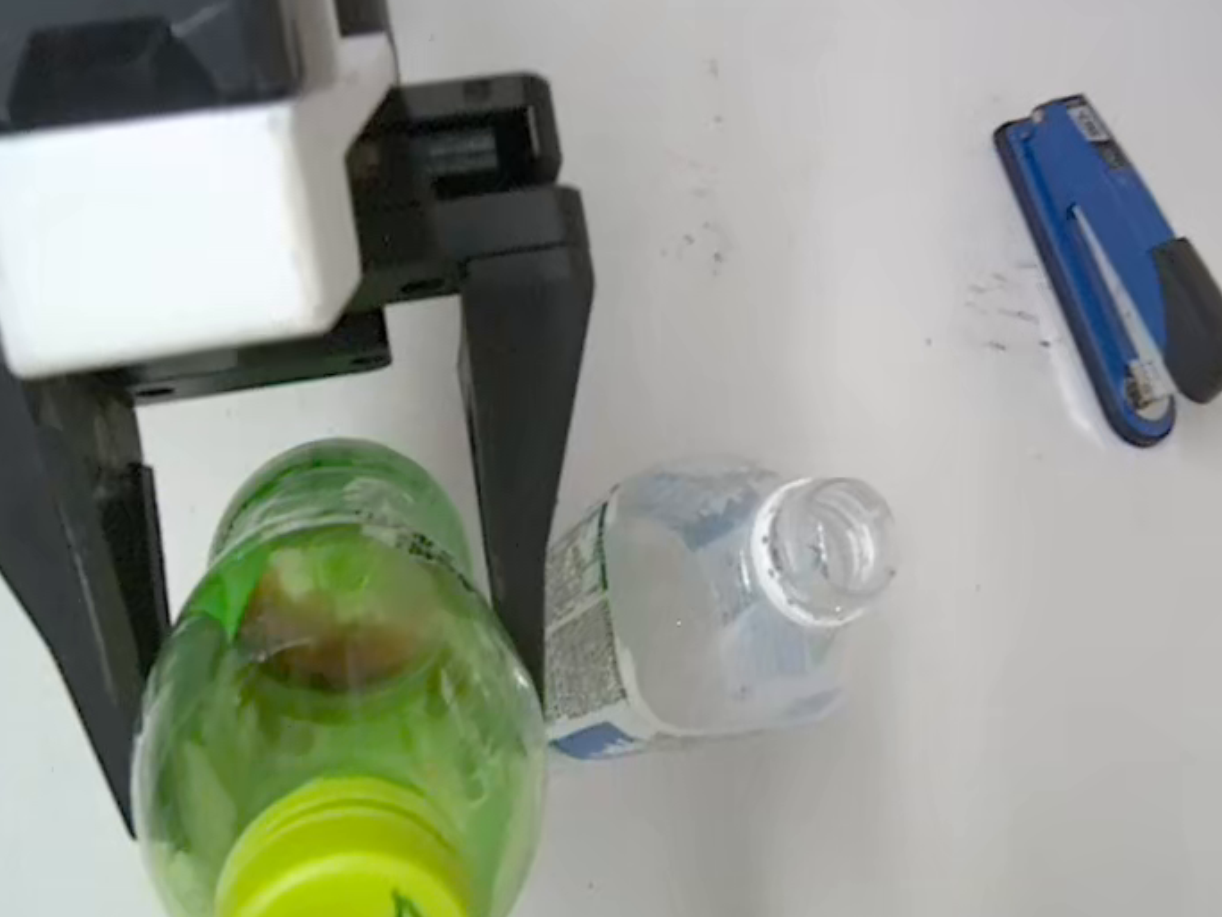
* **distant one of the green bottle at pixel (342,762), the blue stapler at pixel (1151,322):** blue stapler
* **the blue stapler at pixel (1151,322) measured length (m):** 0.14
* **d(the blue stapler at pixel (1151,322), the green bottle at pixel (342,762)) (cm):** 48
